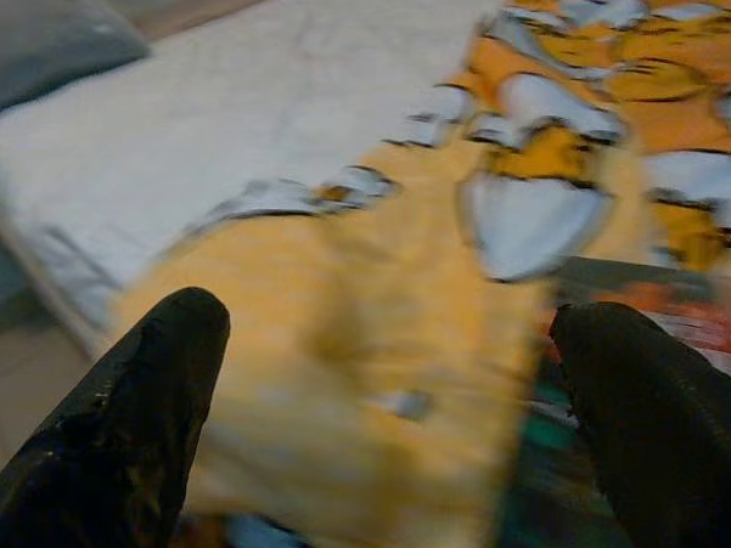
Which is more close to camera, point (641, 448) or point (515, 395)?
Options: point (515, 395) | point (641, 448)
Answer:
point (641, 448)
Judging from the image, how far is point (549, 497) from point (641, 448)?
Options: 13.3 inches | 7.7 inches
Answer:
7.7 inches
What distance is point (549, 497) from the camera at?
Options: 9.6 inches | 4.6 inches
Answer:
9.6 inches
depth of point (529, 247)
Options: 21.7 inches | 14.6 inches
Answer:
14.6 inches
Work out how far point (60, 210) is from the camera's viewpoint.
Options: 9.8 inches | 15.1 inches | 23.3 inches
Answer:
23.3 inches
Which one is closer to the lens, point (426, 154) or point (162, 167), in this image?
Options: point (162, 167) | point (426, 154)
Answer:
point (426, 154)
